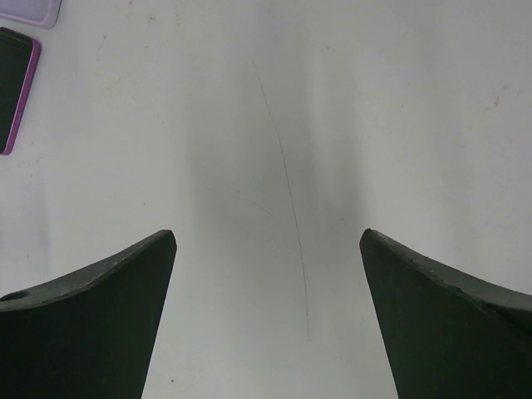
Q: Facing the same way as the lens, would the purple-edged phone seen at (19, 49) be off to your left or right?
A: Left.
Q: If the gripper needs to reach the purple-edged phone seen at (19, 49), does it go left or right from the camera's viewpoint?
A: Left.
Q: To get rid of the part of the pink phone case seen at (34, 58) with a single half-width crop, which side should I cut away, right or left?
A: Left.
